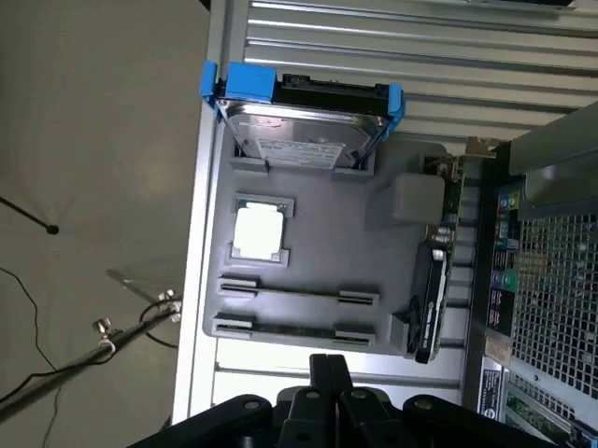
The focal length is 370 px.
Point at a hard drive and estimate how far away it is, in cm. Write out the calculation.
Pixel: (297, 121)
Edges: (214, 108), (391, 132)
Size in the image = sqrt((391 - 214)**2 + (132 - 108)**2) = 179 px
Actual size ~ 10.9 cm
Depth = focal length * actual size / size in the image = 370 * 10.9 / 179 = 22.5 cm
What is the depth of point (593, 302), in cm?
22.1
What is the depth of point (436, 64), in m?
0.367
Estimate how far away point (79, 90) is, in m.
1.247
